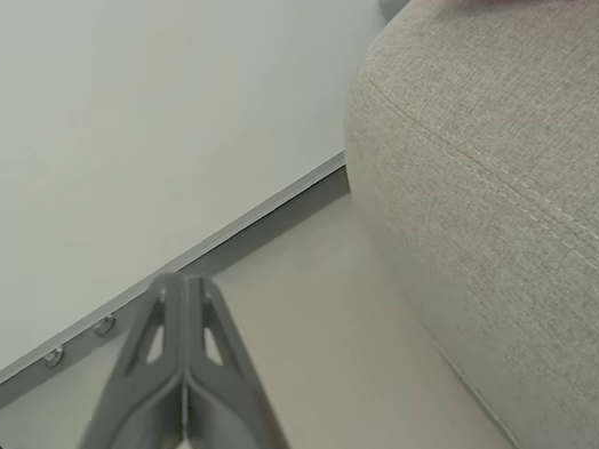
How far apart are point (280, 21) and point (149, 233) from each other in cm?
30.9

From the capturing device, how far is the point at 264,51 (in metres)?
0.66

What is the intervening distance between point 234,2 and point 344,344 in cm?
39.7

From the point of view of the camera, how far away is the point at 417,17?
38.0 centimetres

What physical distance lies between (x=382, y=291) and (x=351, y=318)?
47 mm

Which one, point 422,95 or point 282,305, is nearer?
point 422,95

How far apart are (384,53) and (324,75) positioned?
321 mm

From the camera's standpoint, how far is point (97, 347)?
2.728ft

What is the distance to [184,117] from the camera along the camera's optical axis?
661 mm

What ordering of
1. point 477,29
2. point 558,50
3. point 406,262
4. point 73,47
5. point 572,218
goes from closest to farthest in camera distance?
point 572,218, point 558,50, point 477,29, point 406,262, point 73,47

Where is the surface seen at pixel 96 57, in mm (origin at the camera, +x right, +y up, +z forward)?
(-219, 184, 586)

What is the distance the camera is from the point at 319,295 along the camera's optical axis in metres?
0.72

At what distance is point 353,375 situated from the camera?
0.62 metres

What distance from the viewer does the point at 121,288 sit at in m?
0.76

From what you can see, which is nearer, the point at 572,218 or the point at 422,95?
the point at 572,218

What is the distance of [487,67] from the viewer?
310mm

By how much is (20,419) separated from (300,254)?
1.654ft

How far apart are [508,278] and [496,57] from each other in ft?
0.37

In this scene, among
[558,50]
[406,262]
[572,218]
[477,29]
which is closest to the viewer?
[572,218]

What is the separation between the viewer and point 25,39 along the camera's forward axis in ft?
1.79

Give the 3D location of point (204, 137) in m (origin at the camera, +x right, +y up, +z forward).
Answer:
(-0.116, 0.107, 0.685)

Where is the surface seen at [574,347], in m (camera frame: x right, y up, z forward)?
(0.105, -0.049, 0.246)
